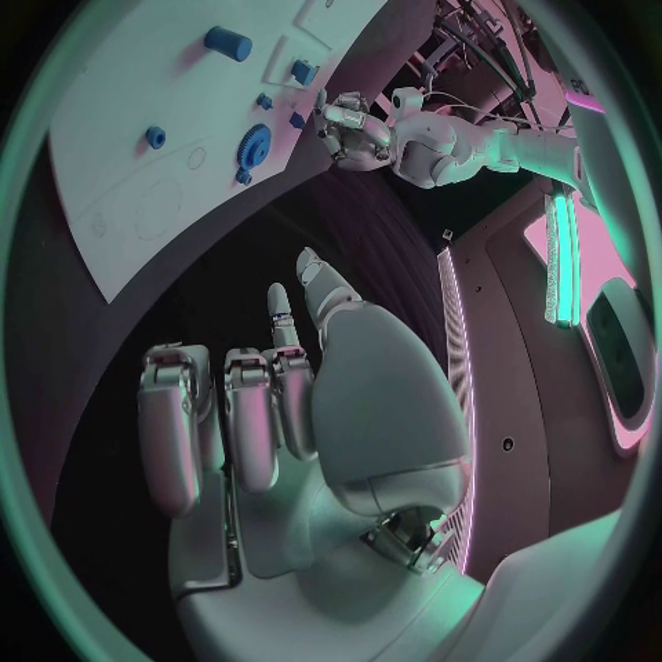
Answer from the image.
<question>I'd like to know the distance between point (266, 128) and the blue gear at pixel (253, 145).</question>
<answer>It comes to 0.029 m.</answer>
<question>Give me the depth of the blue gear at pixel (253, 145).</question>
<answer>About 0.204 m from the camera.</answer>
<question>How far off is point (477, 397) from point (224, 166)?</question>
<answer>Approximately 1.823 m.</answer>
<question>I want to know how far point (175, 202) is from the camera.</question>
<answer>Around 0.158 m.</answer>
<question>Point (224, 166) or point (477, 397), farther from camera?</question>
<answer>It would be point (477, 397).</answer>
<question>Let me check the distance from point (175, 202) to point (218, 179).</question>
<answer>0.075 m</answer>
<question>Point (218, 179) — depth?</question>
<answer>That's 0.207 m.</answer>
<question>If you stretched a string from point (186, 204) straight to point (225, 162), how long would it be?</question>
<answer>I get 0.071 m.</answer>
